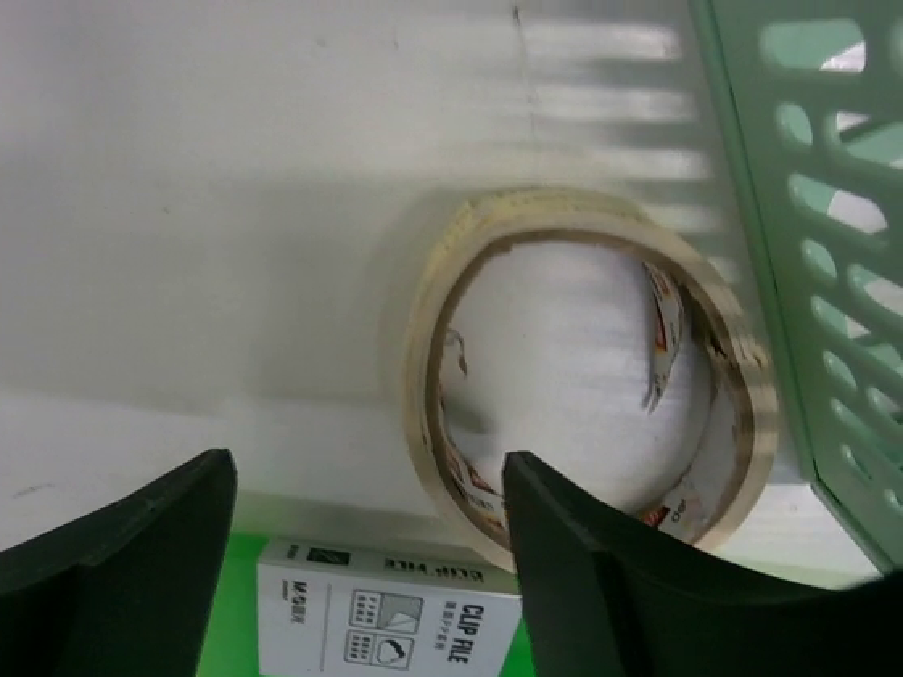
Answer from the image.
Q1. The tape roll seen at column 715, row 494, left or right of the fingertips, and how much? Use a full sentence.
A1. The left/right displacement of the tape roll seen at column 715, row 494 relative to the tool tip is 0.083 metres right.

